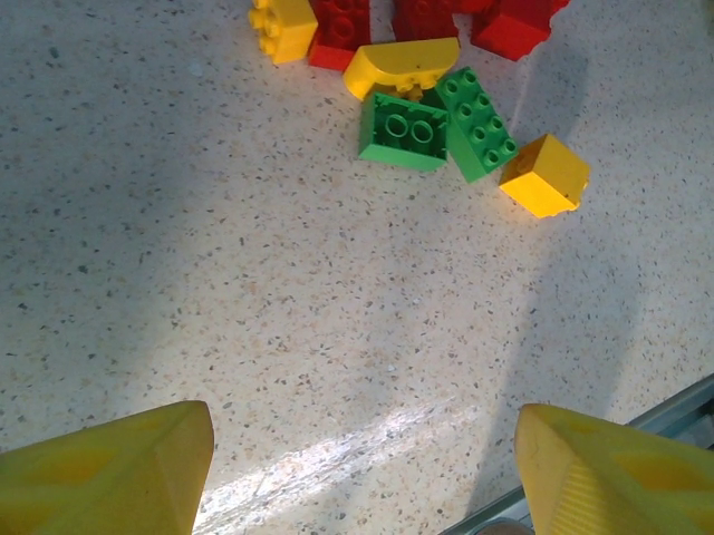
i need the depth for pixel x=293, y=70
In meters, please. A rough figure will do. Reply in plain English. 0.25 metres from the camera.
The yellow cube-like brick near x=544, y=175 and pixel x=3, y=406: which is further from the camera? Reply in plain English. That would be the yellow cube-like brick near x=544, y=175.
Judge whether pixel x=198, y=489 lies more than 0.2 metres away from the camera. True or false? False.
